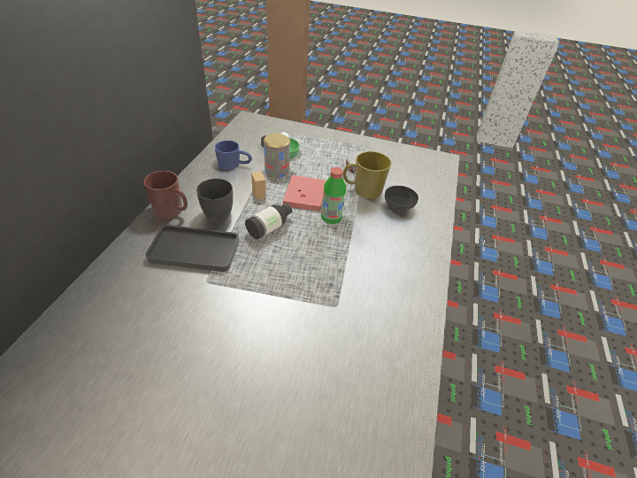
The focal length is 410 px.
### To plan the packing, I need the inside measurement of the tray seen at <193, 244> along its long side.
7.2 inches.

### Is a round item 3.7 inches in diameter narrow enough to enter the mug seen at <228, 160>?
Nope.

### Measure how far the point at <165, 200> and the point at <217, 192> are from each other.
5.2 inches.

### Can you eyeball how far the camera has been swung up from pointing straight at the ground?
46 deg.

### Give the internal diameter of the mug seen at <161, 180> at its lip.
2.9 inches.

